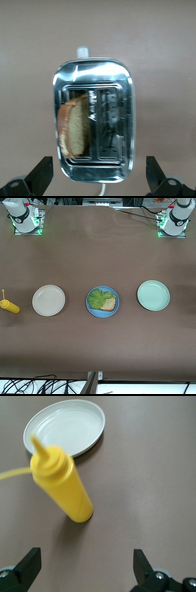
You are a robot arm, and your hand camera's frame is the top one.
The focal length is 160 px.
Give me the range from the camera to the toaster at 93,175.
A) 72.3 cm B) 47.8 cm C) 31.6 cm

C) 31.6 cm

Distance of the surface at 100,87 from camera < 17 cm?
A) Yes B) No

B) No

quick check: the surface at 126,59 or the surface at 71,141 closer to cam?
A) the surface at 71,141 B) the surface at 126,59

A) the surface at 71,141

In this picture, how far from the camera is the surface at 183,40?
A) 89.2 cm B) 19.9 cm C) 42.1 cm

C) 42.1 cm

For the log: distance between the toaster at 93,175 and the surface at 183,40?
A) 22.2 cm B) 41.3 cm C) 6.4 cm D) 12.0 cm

B) 41.3 cm

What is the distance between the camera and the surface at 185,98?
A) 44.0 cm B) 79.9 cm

A) 44.0 cm

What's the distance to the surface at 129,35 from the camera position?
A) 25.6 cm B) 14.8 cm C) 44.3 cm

C) 44.3 cm

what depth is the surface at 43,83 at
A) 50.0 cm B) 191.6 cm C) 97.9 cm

A) 50.0 cm

